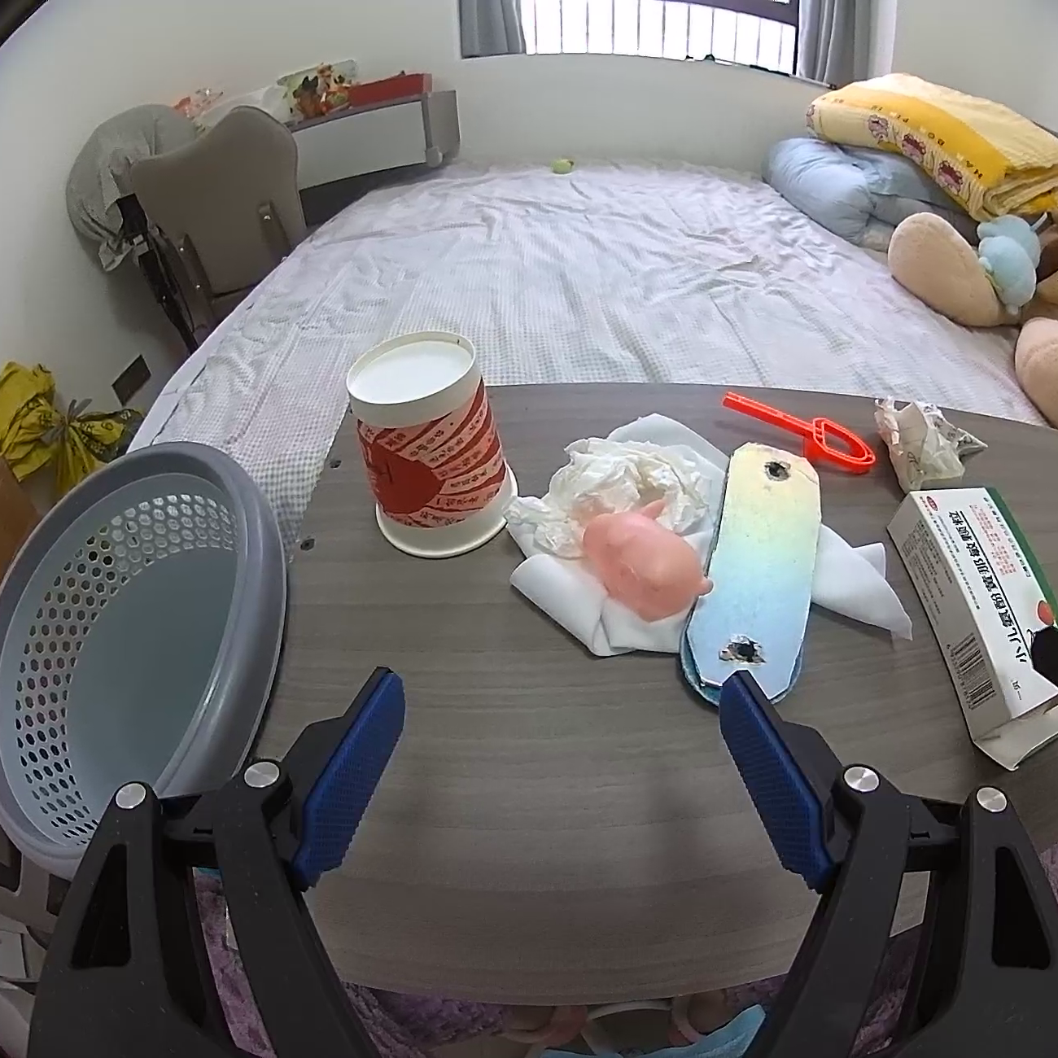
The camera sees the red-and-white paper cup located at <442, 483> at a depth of 20 cm.
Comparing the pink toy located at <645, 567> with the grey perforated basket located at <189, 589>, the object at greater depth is the grey perforated basket.
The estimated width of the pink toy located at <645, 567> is 4 cm.
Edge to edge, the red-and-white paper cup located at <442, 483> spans 6 cm.
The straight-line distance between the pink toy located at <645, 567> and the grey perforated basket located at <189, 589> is 36 cm.
